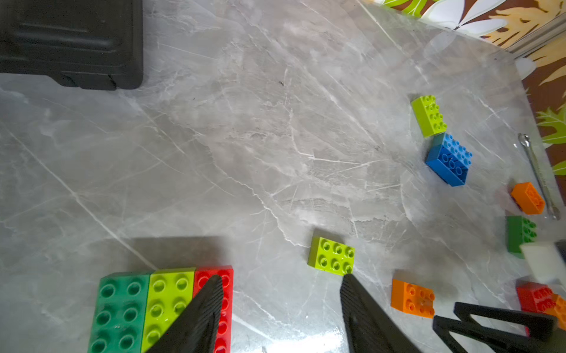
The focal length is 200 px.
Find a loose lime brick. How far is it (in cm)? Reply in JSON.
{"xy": [332, 256], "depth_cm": 22.4}
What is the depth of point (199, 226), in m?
0.207
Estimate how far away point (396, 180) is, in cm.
30.4
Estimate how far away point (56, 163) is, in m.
0.182
